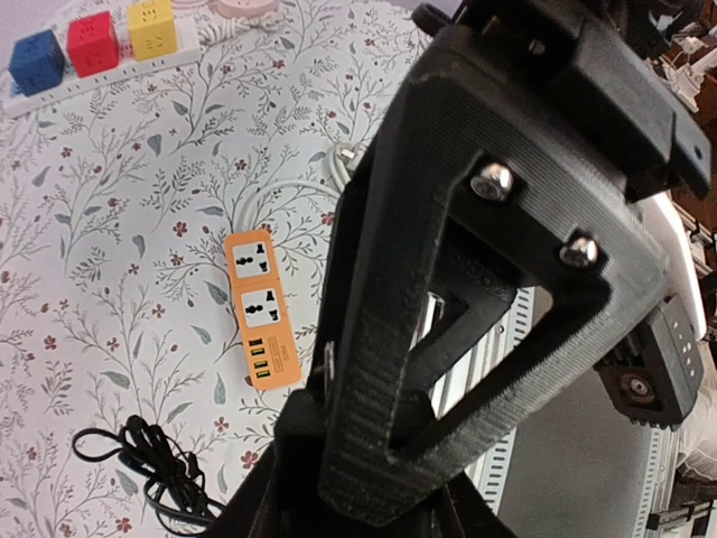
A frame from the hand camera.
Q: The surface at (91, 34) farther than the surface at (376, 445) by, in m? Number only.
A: 0.272
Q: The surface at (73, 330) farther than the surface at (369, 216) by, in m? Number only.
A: 0.266
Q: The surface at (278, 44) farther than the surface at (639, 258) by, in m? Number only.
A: 0.445
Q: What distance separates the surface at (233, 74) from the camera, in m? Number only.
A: 0.466
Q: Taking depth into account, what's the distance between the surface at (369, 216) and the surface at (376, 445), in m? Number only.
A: 0.039
